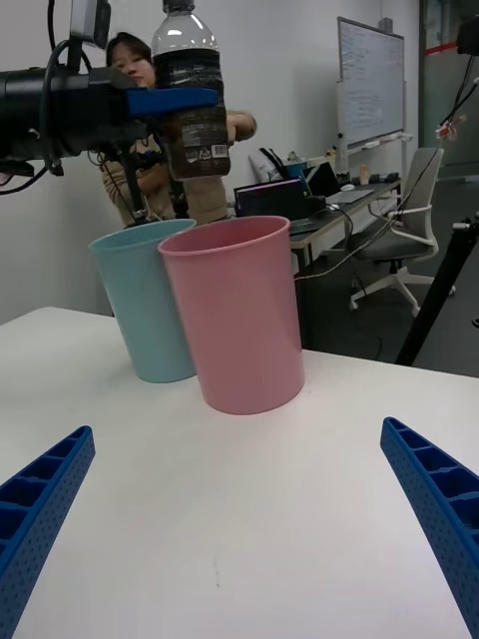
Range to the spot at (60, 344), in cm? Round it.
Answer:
80 cm
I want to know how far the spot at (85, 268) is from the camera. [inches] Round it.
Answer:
69 in
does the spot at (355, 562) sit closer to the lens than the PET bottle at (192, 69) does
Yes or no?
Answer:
yes
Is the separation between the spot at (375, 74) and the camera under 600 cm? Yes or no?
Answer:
yes
